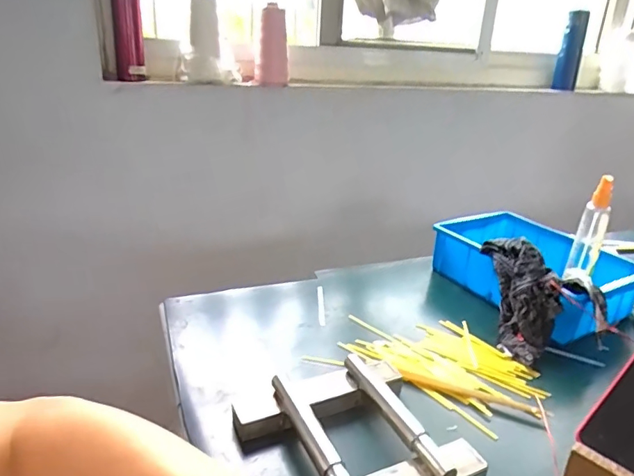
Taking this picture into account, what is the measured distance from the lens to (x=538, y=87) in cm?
149.4

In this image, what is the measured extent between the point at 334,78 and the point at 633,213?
1.201 m

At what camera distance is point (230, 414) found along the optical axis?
20.99 inches

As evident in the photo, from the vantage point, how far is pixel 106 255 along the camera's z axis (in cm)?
139.0

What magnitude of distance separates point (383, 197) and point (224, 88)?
694 mm

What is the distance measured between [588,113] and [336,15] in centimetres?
85.0

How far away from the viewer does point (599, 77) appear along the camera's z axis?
4.896ft

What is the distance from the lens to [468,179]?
161.7 cm

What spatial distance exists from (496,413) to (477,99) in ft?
3.802

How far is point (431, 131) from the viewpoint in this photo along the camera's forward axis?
151.2 cm

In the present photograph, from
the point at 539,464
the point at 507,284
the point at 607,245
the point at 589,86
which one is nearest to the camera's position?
the point at 539,464

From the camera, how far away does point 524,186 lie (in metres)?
1.662

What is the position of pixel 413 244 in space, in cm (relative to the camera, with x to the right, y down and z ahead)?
(32.5, 2.2, 166.4)

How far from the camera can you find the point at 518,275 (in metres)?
0.686

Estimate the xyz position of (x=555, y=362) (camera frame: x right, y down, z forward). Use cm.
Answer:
(31.6, 16.4, 65.3)

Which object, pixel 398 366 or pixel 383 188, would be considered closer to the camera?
pixel 398 366

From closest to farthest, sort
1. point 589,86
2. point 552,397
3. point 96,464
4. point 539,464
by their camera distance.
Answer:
1. point 96,464
2. point 539,464
3. point 552,397
4. point 589,86

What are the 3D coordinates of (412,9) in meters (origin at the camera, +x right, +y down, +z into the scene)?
(0.218, -0.521, 1.124)

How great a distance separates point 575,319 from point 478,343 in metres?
0.137

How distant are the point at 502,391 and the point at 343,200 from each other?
100.6cm

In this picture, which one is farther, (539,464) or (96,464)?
(539,464)

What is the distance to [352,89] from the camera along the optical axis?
126.1cm

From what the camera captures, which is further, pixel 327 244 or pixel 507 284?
pixel 327 244
